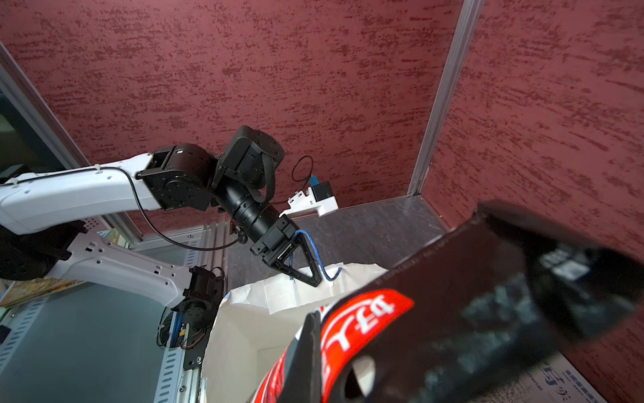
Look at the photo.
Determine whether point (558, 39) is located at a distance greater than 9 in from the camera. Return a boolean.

True

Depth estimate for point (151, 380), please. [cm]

~47.1 cm

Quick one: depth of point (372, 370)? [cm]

~6.5 cm

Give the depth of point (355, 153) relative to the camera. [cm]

~75.9 cm

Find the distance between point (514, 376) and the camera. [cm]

~5.8 cm

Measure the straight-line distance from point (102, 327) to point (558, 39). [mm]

~1141 mm

